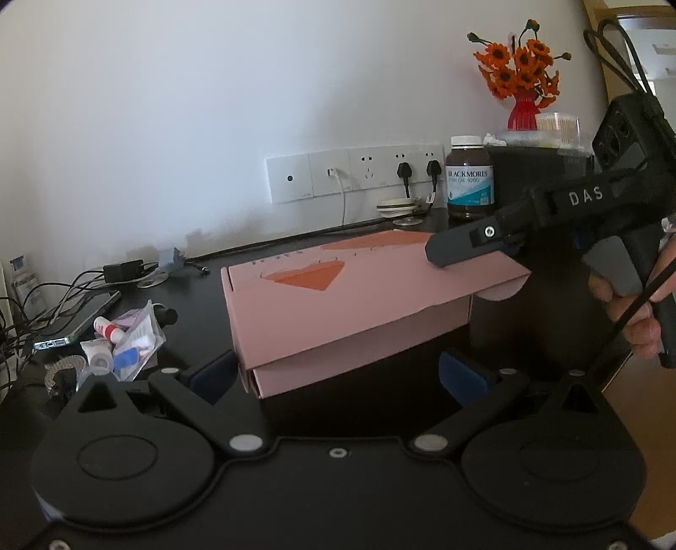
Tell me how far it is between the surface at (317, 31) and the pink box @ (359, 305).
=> 64.9 centimeters
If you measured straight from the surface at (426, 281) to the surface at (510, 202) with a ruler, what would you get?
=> 51.7 centimeters
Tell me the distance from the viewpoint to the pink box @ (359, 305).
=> 14.6 centimeters
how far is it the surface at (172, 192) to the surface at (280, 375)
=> 52.2 centimeters
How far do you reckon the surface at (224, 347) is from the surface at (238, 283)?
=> 10.7 centimeters
